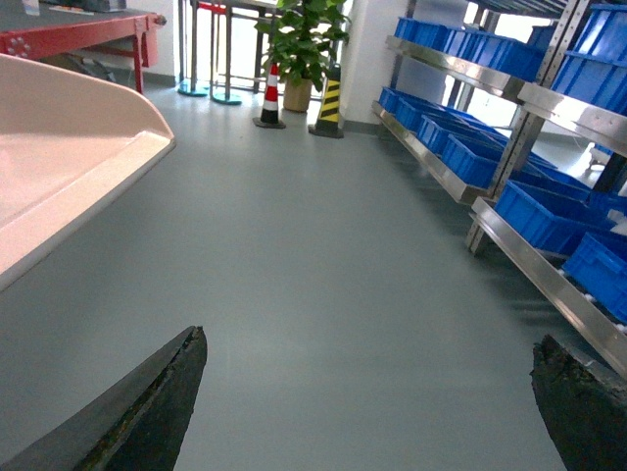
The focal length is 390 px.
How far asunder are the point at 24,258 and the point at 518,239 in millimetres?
1813

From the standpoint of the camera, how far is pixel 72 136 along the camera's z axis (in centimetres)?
25.9

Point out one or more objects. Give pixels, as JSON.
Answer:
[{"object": "potted plant", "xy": [304, 44]}, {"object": "red-framed desk", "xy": [87, 33]}]

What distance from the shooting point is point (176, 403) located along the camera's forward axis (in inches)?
3.39

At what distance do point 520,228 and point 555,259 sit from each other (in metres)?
0.190

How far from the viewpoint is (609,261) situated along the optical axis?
1395mm

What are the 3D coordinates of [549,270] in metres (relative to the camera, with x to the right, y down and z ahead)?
(0.889, 0.105, 1.511)

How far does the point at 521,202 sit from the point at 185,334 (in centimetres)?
188.0

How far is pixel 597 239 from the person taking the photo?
1547 millimetres

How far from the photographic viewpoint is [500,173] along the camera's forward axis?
2045 millimetres

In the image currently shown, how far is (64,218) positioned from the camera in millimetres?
194

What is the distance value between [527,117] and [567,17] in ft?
1.381

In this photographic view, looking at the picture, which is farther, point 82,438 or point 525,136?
point 525,136

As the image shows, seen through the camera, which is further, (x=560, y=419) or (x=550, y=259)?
(x=550, y=259)

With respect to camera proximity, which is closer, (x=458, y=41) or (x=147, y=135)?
(x=147, y=135)

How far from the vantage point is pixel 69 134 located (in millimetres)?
259

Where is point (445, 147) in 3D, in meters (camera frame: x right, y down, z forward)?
(0.777, -0.594, 2.425)

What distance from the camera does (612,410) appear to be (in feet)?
0.237
